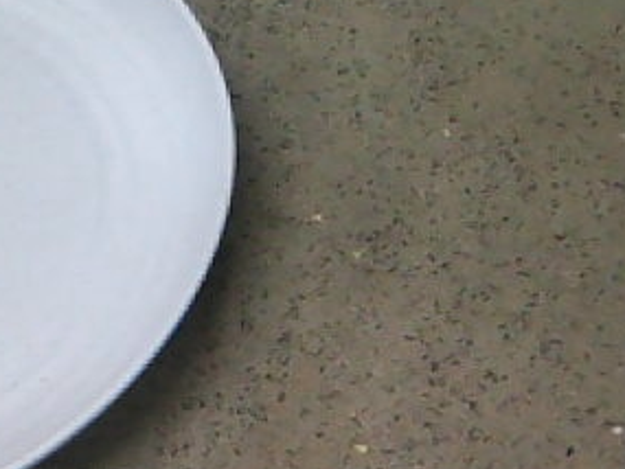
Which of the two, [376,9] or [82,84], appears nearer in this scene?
[82,84]

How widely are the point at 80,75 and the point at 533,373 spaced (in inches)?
6.41

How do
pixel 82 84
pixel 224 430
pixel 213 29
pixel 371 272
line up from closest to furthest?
pixel 224 430 < pixel 371 272 < pixel 82 84 < pixel 213 29

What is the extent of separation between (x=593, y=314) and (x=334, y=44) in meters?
0.123

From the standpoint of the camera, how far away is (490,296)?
30.8cm

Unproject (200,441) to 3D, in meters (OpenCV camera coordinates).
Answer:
(-0.029, 0.054, 0.277)

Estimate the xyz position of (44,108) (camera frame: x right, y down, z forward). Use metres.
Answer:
(-0.082, -0.039, 0.330)

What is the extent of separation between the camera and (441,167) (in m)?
0.333

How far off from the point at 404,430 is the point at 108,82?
139mm

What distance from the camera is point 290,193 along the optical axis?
32.4 centimetres

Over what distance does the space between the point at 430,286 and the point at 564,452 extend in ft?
0.193

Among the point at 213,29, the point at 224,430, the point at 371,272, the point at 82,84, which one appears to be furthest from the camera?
the point at 213,29

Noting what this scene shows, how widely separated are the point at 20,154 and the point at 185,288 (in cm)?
8.5

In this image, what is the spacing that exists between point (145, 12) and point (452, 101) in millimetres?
101

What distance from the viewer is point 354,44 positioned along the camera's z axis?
0.359 meters

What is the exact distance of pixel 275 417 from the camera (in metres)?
0.282

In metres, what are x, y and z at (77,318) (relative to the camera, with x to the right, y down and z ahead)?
(-0.063, 0.023, 0.288)

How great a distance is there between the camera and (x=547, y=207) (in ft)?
1.073

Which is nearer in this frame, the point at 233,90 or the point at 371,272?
the point at 371,272

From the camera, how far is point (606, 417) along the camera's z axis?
0.949ft

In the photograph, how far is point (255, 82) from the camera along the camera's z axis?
1.140 feet

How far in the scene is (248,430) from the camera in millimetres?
279
